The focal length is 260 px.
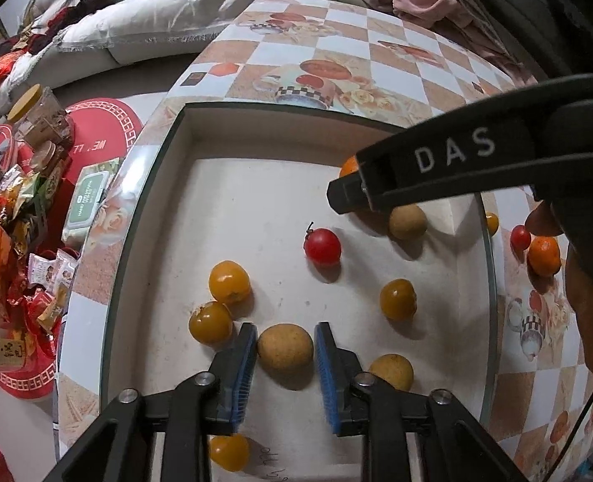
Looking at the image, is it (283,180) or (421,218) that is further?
(283,180)

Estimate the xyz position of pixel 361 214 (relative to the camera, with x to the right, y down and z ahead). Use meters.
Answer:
(0.042, -0.017, 0.161)

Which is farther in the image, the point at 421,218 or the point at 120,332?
the point at 421,218

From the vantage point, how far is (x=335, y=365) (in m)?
0.083

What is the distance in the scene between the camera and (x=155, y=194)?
0.132 meters

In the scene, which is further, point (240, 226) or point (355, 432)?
point (240, 226)

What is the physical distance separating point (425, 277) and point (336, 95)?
0.173 metres

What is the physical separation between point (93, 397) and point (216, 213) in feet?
0.496

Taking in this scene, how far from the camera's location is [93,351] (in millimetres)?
117

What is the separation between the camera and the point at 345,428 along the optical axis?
0.197 ft

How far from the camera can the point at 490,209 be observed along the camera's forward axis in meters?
0.183

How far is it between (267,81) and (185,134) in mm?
106

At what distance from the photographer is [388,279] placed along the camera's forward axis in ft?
0.483

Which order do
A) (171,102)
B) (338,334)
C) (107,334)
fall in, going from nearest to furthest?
1. (107,334)
2. (338,334)
3. (171,102)

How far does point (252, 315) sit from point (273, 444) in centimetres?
7.5

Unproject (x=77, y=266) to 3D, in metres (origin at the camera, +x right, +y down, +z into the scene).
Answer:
(-0.161, 0.014, 0.138)

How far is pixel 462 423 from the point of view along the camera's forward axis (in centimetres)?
4.8

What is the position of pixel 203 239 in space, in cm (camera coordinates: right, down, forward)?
(-5.5, -0.1, 14.7)

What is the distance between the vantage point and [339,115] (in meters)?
0.153

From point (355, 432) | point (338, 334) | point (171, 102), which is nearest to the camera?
point (355, 432)

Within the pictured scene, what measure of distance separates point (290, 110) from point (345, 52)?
182 mm

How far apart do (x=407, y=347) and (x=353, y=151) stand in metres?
0.137

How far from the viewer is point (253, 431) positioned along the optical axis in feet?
0.356
